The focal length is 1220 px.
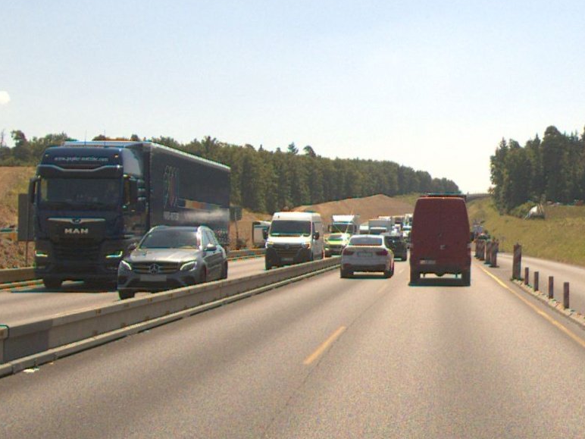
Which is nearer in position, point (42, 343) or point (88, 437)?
point (88, 437)

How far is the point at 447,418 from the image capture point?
10.3m

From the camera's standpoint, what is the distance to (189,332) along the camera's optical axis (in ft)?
63.1

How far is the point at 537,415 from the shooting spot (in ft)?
33.7

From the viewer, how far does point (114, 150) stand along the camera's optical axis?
119 ft

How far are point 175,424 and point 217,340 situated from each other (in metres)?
7.74

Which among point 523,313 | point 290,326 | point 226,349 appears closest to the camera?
point 226,349

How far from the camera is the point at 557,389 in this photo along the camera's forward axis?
39.4ft

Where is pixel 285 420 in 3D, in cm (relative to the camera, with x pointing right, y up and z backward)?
(-6, -157, -1014)

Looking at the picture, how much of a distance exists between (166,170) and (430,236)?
27.4 feet

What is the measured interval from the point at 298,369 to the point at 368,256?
94.3 ft

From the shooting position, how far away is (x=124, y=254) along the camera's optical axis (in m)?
34.5

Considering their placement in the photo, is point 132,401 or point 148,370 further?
point 148,370

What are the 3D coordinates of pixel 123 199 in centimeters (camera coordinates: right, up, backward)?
(-468, 54, -3550)

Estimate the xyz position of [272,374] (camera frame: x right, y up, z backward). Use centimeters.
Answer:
(-22, -161, -1352)

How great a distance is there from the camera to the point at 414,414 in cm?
1058

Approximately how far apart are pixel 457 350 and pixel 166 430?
6.99m

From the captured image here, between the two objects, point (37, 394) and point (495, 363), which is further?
point (495, 363)

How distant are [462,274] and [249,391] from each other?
90.0 feet

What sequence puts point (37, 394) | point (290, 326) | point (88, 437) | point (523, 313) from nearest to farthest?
point (88, 437) < point (37, 394) < point (290, 326) < point (523, 313)

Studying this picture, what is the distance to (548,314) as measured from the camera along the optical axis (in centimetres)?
2396

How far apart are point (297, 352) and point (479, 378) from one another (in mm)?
3484

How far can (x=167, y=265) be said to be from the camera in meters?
28.6
